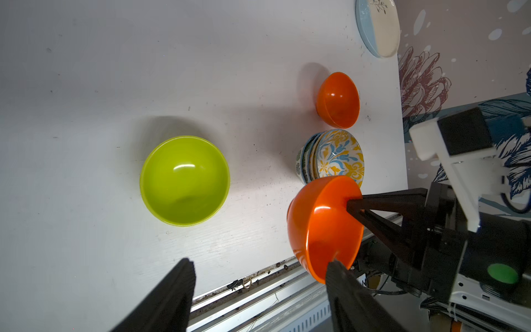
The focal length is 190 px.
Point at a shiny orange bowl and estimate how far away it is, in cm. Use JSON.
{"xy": [338, 97], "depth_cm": 42.6}
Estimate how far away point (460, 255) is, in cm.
14.2
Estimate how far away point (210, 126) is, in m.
0.316
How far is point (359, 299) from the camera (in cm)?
6.8
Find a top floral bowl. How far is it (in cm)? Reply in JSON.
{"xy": [338, 152], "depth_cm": 35.6}
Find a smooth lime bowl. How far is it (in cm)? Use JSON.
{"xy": [185, 175], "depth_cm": 28.5}
